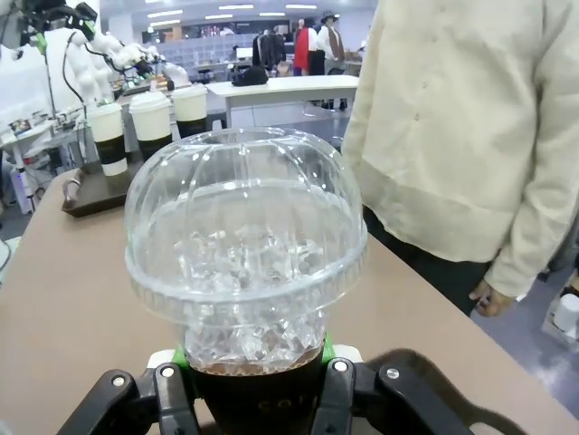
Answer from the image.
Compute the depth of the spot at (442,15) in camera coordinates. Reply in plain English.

The range from the camera to the spot at (442,15) is 41.4 cm.

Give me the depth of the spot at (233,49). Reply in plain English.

The spot at (233,49) lies at roughly 560.0 cm from the camera.

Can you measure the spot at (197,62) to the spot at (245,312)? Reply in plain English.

The straight-line distance between the spot at (197,62) and the spot at (245,312) is 648.1 cm.

